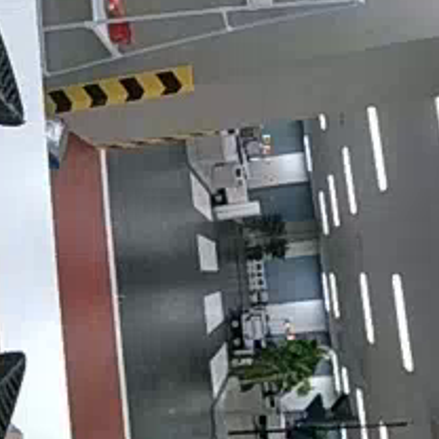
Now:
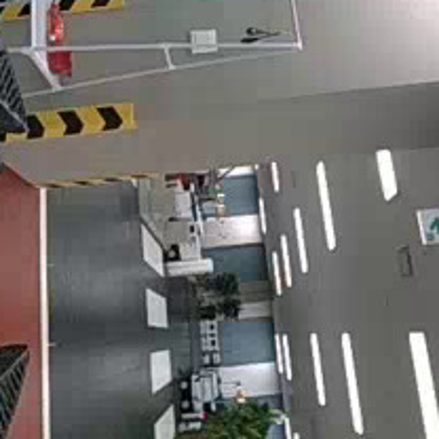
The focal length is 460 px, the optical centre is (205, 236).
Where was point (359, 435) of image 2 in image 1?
[409, 372]
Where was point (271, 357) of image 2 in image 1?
[317, 295]
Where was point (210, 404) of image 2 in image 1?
[260, 341]
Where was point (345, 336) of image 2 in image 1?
[395, 277]
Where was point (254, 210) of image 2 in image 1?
[299, 148]
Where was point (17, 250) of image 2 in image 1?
[85, 210]
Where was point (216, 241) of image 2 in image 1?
[262, 182]
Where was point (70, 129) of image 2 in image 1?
[132, 96]
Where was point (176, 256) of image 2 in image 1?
[223, 200]
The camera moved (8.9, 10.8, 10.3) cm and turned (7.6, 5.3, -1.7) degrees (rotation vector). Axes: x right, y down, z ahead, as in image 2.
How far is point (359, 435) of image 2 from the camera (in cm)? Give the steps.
Match in image 1: (409, 372)
Lens distortion: small
Corrected for the turn = (409, 372) rotated by (-7.6, -5.3, 1.7) degrees = (364, 441)
Disparity in y = 441 − 435 = 6 px, too small to triangulate
Depth by eye ≈ 580.1 cm
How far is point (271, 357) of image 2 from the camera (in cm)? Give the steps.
Match in image 1: (317, 295)
Lens distortion: small
Corrected for the turn = (317, 295) rotated by (-7.6, -5.3, 1.7) degrees = (272, 360)
Disparity in y = 360 − 357 = 3 px, too small to triangulate
Depth by eye ≈ 1316.0 cm
